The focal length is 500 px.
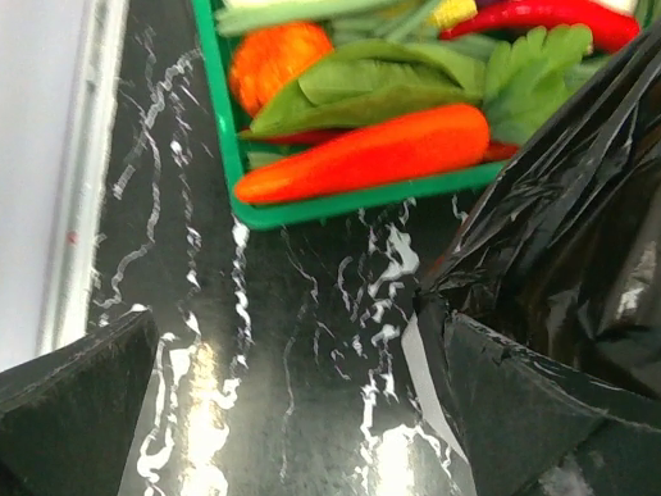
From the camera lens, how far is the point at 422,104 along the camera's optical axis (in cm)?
35.0

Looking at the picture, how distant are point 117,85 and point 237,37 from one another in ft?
0.35

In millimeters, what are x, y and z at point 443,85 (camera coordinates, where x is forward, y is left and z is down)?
(355, -79, -113)

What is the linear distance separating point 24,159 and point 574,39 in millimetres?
395

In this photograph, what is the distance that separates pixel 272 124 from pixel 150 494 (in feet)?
0.90

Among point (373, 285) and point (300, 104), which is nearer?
point (300, 104)

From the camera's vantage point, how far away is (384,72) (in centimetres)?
34.4

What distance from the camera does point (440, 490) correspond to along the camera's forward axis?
37.5 centimetres

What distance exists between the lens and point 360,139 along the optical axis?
32.8 cm

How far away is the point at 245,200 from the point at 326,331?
4.92 inches

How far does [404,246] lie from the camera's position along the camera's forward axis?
401 mm

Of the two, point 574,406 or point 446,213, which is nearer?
point 574,406

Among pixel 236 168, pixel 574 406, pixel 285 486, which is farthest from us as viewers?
pixel 285 486

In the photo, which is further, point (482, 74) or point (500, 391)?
point (482, 74)

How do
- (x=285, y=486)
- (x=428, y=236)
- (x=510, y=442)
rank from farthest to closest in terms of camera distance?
(x=428, y=236) → (x=285, y=486) → (x=510, y=442)

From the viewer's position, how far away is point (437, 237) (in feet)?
1.33

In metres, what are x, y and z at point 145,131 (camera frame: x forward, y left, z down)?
(0.388, 0.146, -0.092)

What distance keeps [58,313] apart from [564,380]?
374 millimetres

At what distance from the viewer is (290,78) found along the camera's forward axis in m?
0.33

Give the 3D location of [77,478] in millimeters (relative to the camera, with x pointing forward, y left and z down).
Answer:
(95, 51, 46)

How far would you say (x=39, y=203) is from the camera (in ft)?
1.22

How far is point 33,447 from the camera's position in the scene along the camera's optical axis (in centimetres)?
8.0

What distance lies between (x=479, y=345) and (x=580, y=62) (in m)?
0.36
